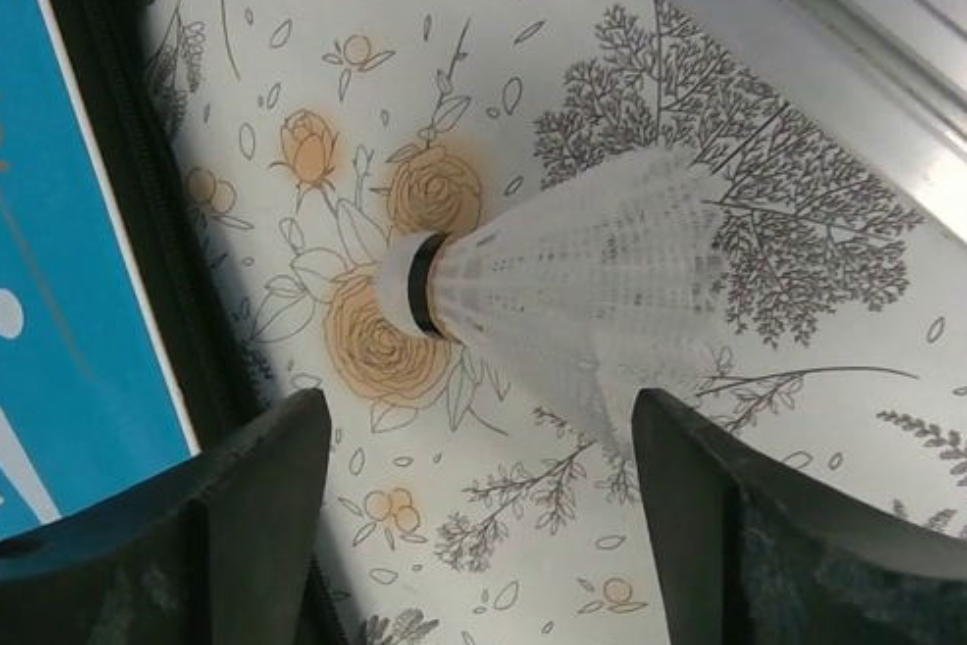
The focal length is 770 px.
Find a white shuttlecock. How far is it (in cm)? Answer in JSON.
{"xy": [583, 293], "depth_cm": 17.1}
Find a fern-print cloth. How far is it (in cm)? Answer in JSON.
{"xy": [391, 48], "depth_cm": 19.6}
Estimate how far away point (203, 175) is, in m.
0.22
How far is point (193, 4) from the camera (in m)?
0.21
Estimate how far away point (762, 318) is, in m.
0.18
